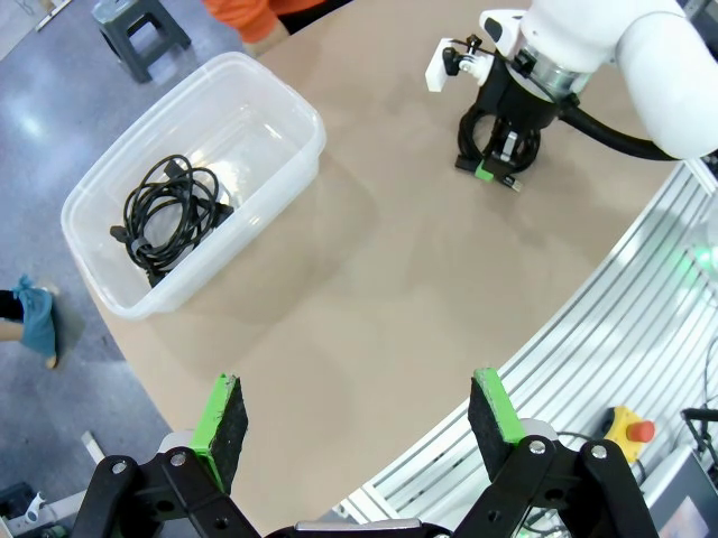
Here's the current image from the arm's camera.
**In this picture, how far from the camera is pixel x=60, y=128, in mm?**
1664 millimeters.

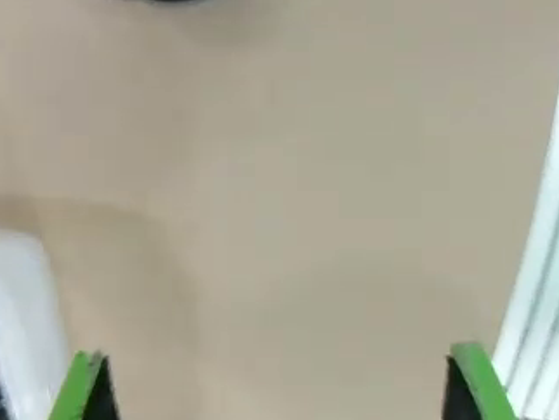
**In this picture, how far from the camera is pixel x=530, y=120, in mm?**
384 millimeters.

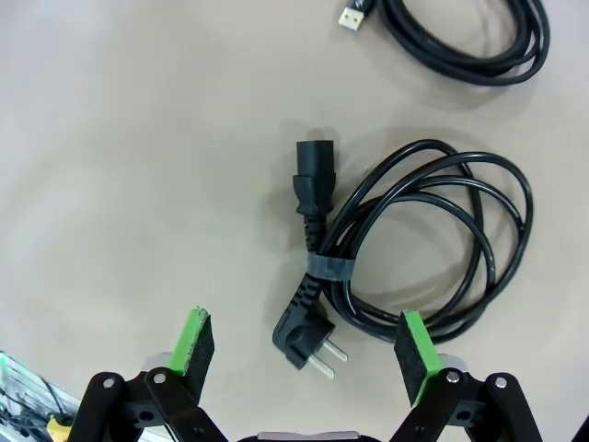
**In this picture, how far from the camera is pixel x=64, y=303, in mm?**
238 millimeters.

